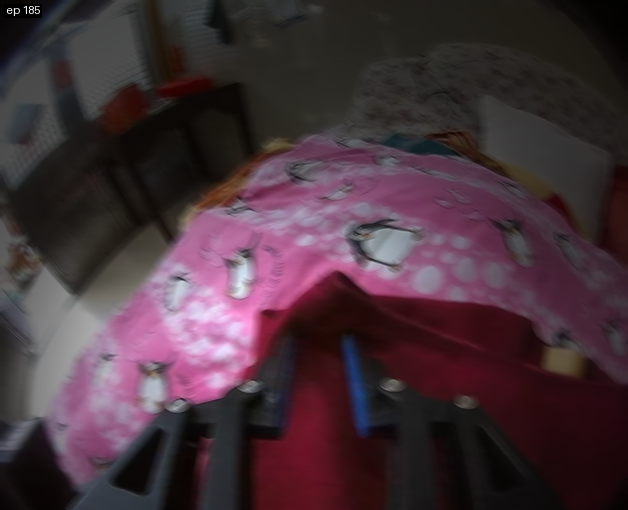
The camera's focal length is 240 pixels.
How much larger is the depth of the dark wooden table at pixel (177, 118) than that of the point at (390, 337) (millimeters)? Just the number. 837
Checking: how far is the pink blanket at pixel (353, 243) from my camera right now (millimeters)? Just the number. 177
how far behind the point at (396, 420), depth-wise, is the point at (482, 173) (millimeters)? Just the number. 189
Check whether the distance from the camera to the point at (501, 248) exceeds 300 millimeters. Nope.
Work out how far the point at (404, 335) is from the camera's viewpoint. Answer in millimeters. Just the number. 110
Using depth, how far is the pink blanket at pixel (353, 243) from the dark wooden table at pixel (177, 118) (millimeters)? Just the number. 1393
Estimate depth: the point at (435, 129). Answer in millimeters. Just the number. 492
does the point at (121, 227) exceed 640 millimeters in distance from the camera Yep.
